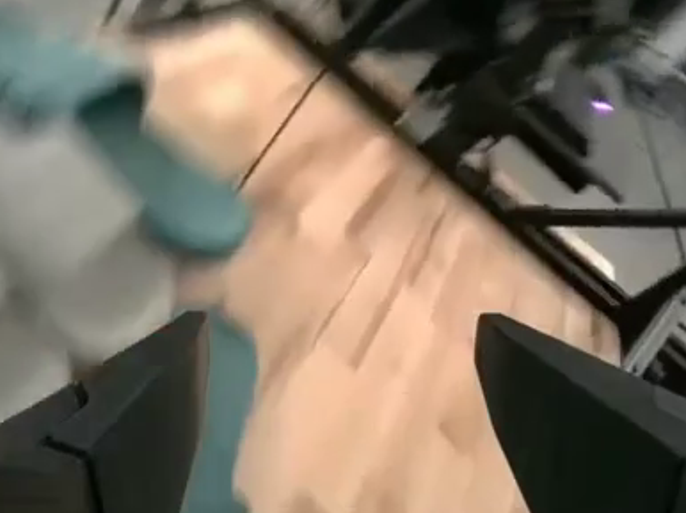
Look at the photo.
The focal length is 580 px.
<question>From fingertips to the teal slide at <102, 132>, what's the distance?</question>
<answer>Straight-line range from the fingertips to the teal slide at <102, 132>: 13.9 inches.</answer>
